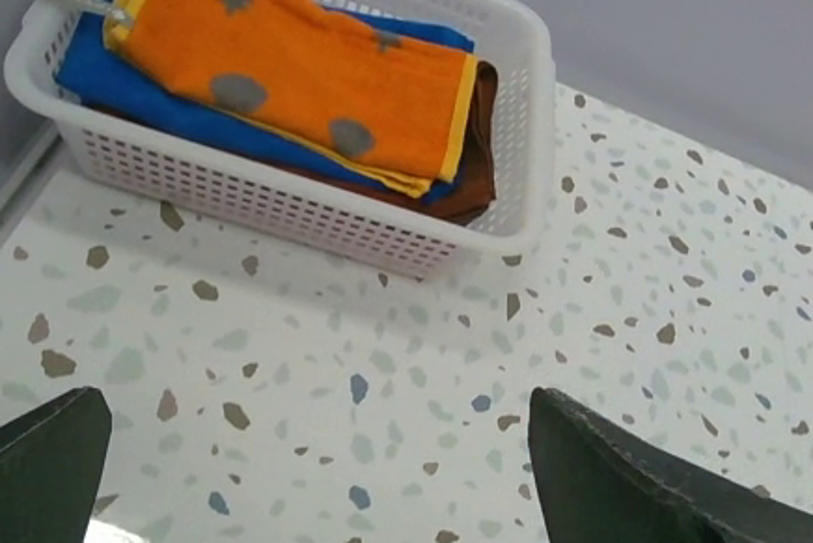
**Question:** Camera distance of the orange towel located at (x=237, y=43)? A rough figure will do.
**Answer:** 51 centimeters from the camera.

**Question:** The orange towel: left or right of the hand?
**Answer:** I'd say left.

